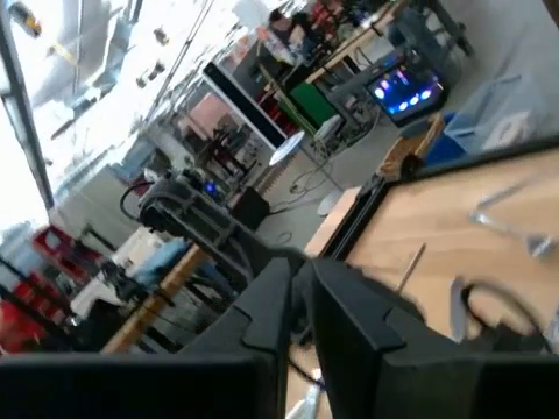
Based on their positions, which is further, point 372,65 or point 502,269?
point 372,65

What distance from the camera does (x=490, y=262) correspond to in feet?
1.689

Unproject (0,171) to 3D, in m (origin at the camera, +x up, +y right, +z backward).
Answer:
(0.370, -2.733, -3.597)

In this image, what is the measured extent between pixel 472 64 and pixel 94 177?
3.909 meters

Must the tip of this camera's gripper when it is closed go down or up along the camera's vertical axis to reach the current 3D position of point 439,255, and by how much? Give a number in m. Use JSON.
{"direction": "down", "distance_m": 0.053}

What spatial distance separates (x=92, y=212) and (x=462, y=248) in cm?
399.6

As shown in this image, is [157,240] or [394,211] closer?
[394,211]

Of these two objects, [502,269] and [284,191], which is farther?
[284,191]

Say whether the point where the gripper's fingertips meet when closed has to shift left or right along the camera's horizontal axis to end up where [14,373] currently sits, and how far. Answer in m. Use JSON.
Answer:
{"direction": "left", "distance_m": 0.031}

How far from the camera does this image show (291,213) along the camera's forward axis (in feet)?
13.416

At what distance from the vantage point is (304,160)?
5075 millimetres

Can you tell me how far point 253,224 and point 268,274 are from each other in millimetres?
4556

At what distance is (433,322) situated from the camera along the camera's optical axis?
1.671 ft

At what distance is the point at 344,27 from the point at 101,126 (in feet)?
9.834

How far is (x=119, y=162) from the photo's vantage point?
454.8 centimetres

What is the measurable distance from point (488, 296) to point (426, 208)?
261 millimetres

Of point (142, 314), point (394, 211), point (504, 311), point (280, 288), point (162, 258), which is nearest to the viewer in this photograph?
point (280, 288)

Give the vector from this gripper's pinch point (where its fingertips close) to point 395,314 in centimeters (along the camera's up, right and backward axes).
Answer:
(-0.1, 1.4, 4.0)

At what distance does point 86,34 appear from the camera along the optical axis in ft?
13.448

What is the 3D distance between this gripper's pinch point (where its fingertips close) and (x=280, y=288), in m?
0.030

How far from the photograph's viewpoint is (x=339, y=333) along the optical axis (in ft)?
0.275

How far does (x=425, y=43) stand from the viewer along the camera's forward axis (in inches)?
123.46

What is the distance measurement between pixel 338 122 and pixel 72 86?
3108mm

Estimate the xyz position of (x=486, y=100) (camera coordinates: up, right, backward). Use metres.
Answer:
(0.660, 1.250, -2.329)

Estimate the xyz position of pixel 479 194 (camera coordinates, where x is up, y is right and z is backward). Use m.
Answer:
(0.024, 0.327, -0.633)

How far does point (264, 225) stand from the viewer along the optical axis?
4498 mm

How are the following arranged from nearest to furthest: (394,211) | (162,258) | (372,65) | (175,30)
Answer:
(394,211), (162,258), (372,65), (175,30)
